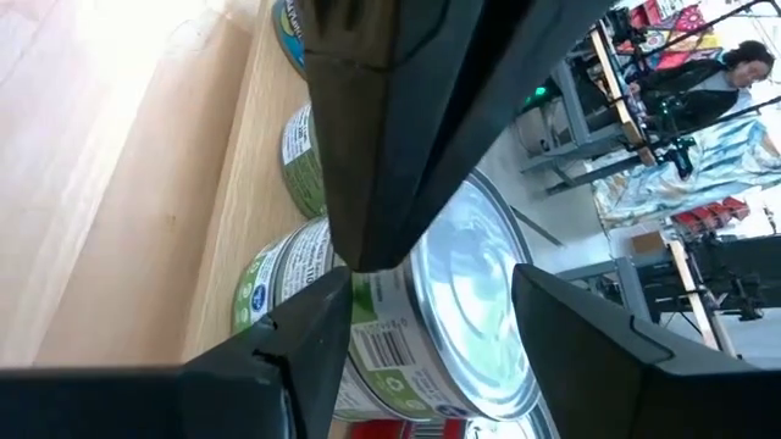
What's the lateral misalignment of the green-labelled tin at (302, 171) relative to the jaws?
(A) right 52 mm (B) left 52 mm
(B) left 52 mm
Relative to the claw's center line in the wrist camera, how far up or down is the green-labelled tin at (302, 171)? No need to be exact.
Up 9 mm
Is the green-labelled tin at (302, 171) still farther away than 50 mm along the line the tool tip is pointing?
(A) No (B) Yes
(B) Yes
